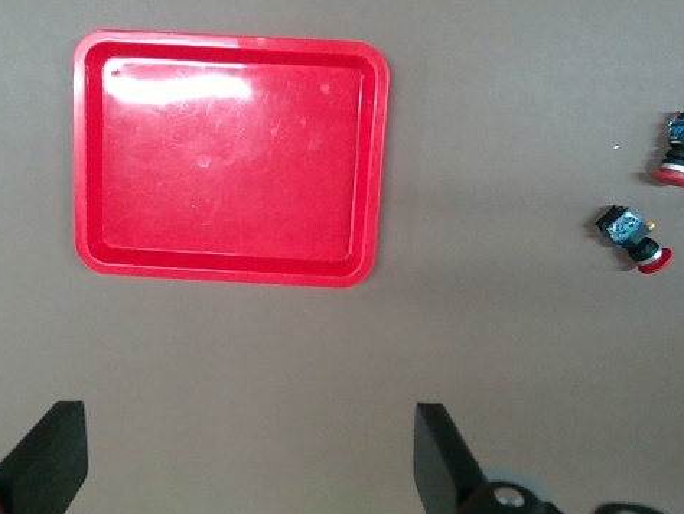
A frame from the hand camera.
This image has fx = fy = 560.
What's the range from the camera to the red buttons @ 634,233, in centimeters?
61.4 centimeters
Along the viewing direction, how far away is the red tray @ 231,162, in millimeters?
632 millimeters
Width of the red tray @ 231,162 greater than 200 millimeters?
yes
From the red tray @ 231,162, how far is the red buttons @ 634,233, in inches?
17.9 inches
